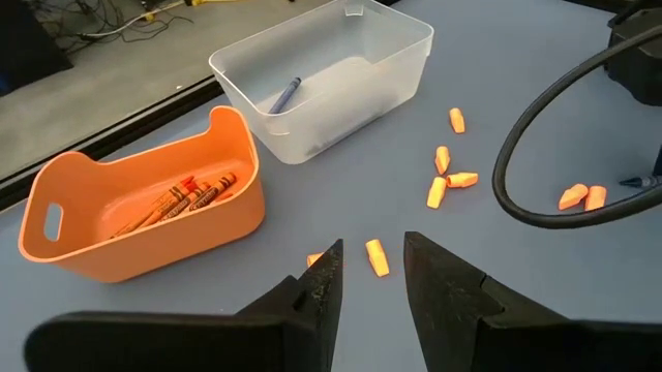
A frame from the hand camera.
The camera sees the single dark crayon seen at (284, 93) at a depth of 0.359 meters.
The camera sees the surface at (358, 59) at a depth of 0.399 meters.
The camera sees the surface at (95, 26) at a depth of 2.400 meters.
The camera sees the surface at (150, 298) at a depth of 0.240 meters.
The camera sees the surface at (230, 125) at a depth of 0.279 meters.
